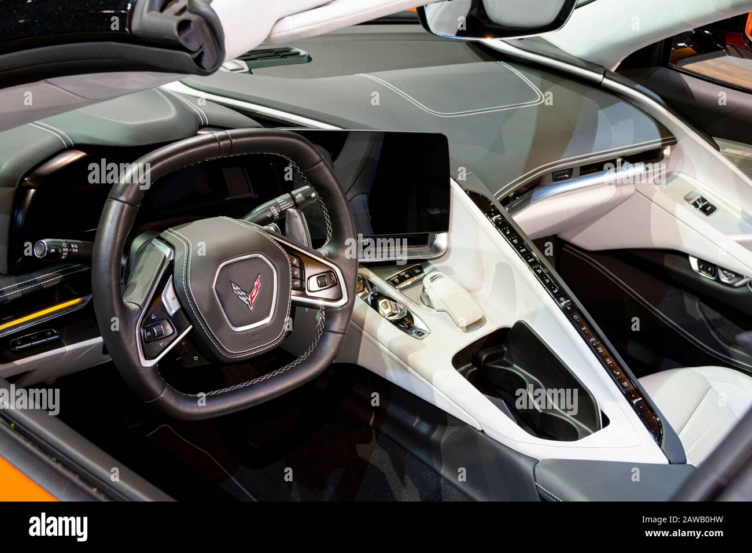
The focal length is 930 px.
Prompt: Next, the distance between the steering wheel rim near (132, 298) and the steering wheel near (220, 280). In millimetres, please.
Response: 103 millimetres

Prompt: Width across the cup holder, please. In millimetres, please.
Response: 117 millimetres

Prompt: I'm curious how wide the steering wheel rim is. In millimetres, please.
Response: 350 millimetres

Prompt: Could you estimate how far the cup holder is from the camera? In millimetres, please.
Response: 1410 millimetres

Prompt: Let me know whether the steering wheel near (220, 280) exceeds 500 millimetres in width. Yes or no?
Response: no

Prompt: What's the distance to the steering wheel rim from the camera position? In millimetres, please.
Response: 1069 millimetres

